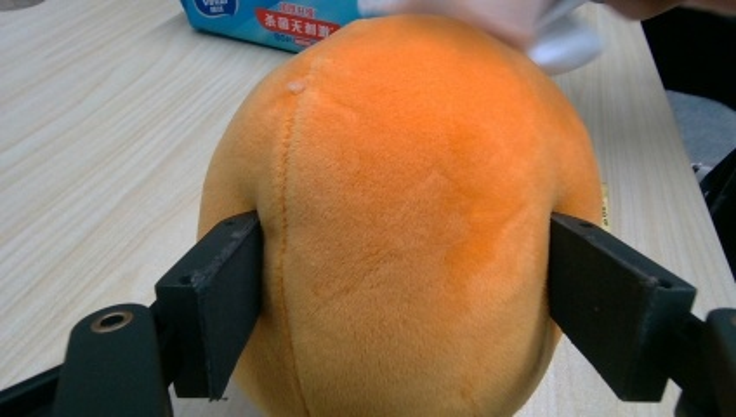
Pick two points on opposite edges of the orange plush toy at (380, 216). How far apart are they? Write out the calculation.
True size ≈ 10.6 cm
Edge pixels: (200, 216), (601, 216)
Size in pixels = 601 − 200 = 401 px
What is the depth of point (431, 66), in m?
0.080
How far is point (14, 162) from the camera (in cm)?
19.2
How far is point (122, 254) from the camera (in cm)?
16.3
